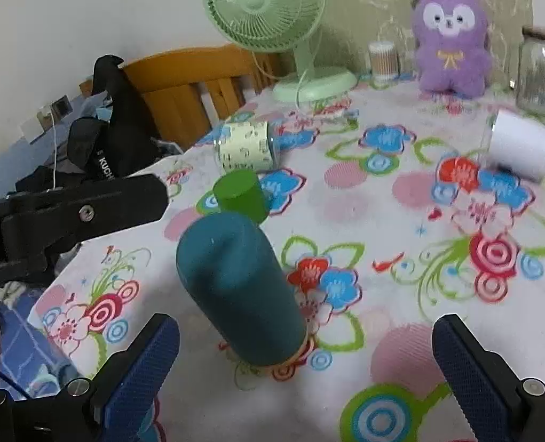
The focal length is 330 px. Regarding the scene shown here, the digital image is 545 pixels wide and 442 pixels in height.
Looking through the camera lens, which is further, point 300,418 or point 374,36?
point 374,36

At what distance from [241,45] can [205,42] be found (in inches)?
12.99

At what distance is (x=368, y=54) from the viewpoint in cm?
58.4

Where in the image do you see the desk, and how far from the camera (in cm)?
(414, 395), 17.8 cm

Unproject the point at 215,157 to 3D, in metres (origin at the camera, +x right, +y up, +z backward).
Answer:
(-0.089, 0.099, -0.499)

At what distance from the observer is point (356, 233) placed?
302 mm

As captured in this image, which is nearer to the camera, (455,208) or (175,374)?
(175,374)

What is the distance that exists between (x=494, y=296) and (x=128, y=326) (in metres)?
0.327

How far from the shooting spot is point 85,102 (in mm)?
1037

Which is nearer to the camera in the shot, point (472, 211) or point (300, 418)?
point (300, 418)

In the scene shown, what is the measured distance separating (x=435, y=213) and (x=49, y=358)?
0.895 m

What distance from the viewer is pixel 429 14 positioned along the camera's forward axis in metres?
0.434

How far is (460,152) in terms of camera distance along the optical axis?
352 mm

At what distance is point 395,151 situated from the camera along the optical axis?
1.274 feet

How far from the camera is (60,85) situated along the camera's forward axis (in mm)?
1144

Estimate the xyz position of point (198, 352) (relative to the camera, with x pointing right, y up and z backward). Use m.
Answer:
(-0.063, -0.107, -0.251)

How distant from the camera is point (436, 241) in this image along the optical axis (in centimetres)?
26.7

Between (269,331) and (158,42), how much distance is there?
981 mm
